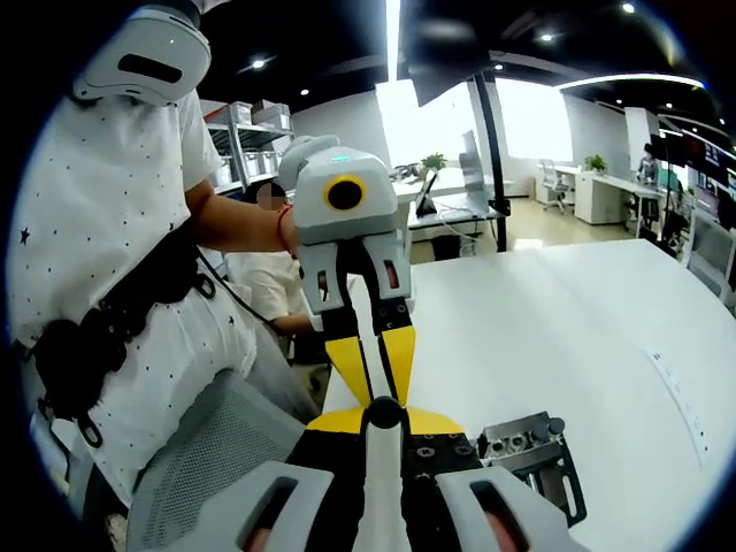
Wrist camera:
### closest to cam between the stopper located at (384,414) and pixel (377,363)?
The stopper located at (384,414)

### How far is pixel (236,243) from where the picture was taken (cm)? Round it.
31 centimetres

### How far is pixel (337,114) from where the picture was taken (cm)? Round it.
346 centimetres

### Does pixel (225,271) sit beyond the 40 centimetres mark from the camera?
Yep

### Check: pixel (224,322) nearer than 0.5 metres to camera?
Yep

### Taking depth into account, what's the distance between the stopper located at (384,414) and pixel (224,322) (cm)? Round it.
22 centimetres

